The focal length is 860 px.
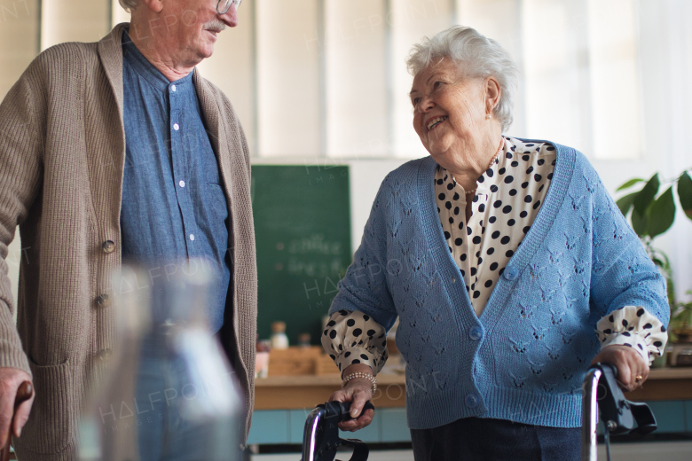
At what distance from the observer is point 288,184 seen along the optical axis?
17.4 ft

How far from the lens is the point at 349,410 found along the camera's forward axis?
1543 millimetres

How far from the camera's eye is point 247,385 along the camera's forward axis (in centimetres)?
159

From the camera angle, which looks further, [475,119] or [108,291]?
[475,119]

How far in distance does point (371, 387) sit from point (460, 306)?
23cm

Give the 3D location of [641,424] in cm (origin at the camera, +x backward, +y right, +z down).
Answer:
(-149, 50, 33)

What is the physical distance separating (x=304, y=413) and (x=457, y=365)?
138 centimetres

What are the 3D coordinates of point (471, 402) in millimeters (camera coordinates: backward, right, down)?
(-1562, 224, 308)

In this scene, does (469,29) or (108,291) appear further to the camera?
(469,29)

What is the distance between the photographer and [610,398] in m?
1.43

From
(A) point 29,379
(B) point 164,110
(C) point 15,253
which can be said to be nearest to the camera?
(A) point 29,379

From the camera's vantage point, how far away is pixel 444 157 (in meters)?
1.77

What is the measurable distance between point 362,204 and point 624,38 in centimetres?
226

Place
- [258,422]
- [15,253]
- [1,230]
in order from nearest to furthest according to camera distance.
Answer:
[1,230] < [258,422] < [15,253]

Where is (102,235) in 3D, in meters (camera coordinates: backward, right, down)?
(-1.44, -0.41, 0.01)

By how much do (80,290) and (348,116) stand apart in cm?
446

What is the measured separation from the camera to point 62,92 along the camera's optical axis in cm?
148

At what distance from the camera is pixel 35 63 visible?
1.51 m

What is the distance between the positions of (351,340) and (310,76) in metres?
4.18

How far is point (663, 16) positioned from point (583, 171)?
442 cm

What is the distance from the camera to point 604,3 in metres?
6.01

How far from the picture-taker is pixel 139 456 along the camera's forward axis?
1.44 feet

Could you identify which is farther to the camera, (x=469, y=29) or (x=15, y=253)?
(x=15, y=253)
